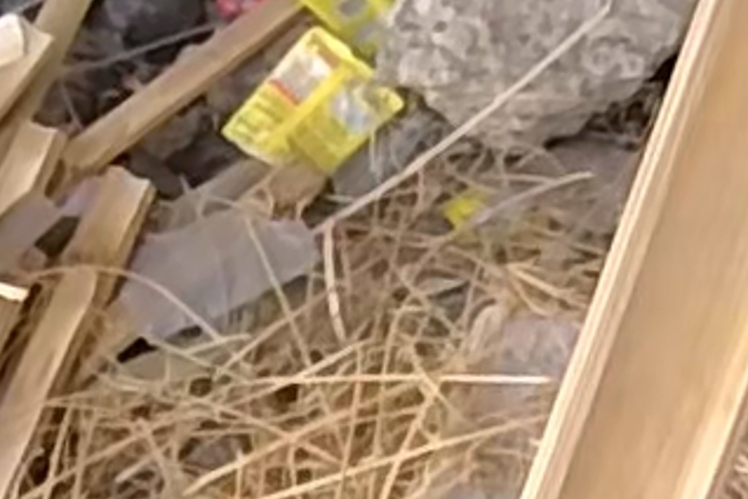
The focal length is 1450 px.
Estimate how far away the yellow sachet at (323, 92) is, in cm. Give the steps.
Edge pixels: (359, 56), (264, 165)
Physical size ≈ 11.9 cm
Size in pixels = sqrt((359 - 264)^2 + (165 - 56)^2) = 145 px
Distance from the camera = focal length * physical size / size in pixels = 1450 * 11.9 / 145 = 119.0 cm
